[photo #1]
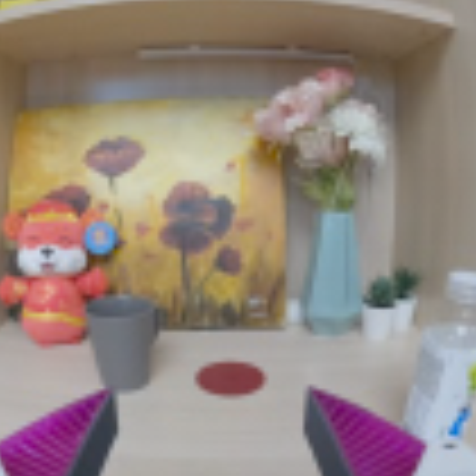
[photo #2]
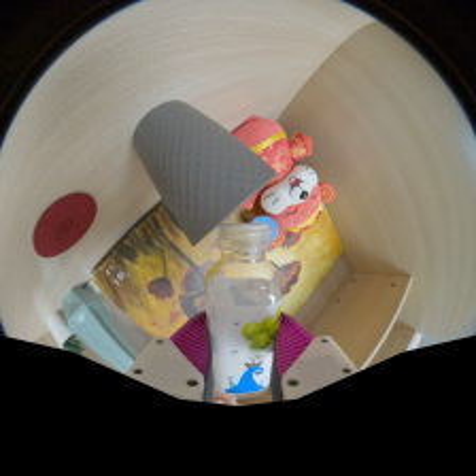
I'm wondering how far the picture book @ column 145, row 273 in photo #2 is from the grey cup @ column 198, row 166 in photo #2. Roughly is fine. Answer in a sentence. The picture book @ column 145, row 273 in photo #2 lies at a distance from the grey cup @ column 198, row 166 in photo #2 of about 256 millimeters.
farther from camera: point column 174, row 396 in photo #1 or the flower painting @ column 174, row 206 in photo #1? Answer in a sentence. Depth comparison of point column 174, row 396 in photo #1 and the flower painting @ column 174, row 206 in photo #1: the farther is the flower painting @ column 174, row 206 in photo #1.
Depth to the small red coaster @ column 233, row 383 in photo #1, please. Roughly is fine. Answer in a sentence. The picture puts the small red coaster @ column 233, row 383 in photo #1 at a depth of 480 millimeters.
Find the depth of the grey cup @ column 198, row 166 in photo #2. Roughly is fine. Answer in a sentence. Relative to the camera, the grey cup @ column 198, row 166 in photo #2 sits at a depth of 104 millimeters.
